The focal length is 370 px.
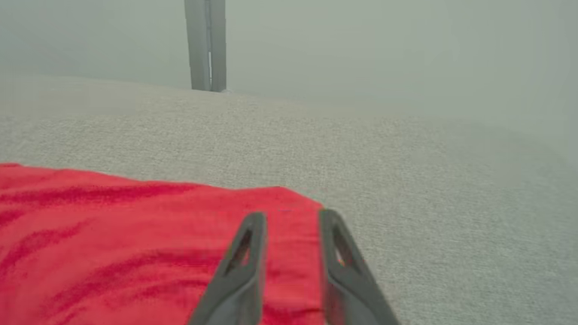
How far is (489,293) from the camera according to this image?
0.229 meters

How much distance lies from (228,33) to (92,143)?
45.3cm

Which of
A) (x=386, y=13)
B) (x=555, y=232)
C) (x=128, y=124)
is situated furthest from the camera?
(x=386, y=13)

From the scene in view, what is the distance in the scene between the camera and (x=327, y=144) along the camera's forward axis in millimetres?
355

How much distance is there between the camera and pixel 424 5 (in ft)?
2.148

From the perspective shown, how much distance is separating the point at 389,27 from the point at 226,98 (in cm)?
39.5

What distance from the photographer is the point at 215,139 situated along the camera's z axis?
339 millimetres

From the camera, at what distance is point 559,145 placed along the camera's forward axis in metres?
0.791

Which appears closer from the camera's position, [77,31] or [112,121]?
[112,121]

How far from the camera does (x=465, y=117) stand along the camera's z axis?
76.3 cm

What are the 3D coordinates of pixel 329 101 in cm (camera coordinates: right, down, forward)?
(8.1, -12.2, 75.9)

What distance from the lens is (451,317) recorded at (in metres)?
0.210

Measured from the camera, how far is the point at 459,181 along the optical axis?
33.2cm

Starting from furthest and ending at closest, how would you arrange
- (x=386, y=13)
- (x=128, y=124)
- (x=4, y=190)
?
1. (x=386, y=13)
2. (x=128, y=124)
3. (x=4, y=190)

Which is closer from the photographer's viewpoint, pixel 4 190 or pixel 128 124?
pixel 4 190

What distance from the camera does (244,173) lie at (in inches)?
11.77

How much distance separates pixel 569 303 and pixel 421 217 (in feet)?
0.349

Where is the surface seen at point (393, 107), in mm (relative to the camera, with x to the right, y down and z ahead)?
(209, -108, 756)

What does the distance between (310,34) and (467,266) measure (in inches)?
21.53

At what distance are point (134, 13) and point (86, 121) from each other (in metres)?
0.425

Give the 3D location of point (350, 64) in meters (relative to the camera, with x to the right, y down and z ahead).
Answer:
(0.115, -0.184, 0.717)

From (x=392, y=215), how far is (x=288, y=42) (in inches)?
19.97

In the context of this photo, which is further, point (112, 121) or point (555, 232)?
point (112, 121)
